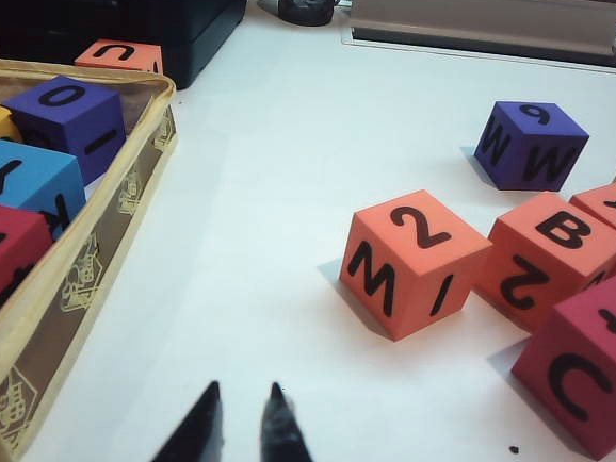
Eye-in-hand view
Width-wise, the orange cube comes in at 69 mm.
The orange cube lies at roughly 227 mm from the camera.
In camera coordinates, the fabric box has a depth of 257 mm.
